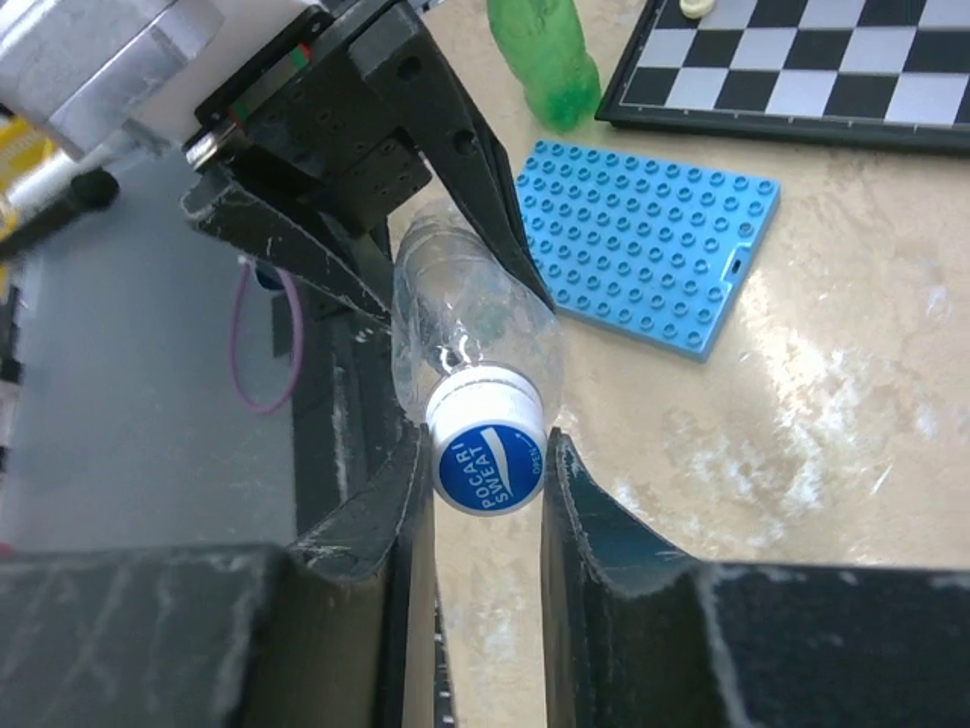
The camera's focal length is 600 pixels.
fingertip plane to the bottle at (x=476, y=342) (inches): 1
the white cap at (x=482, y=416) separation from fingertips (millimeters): 15
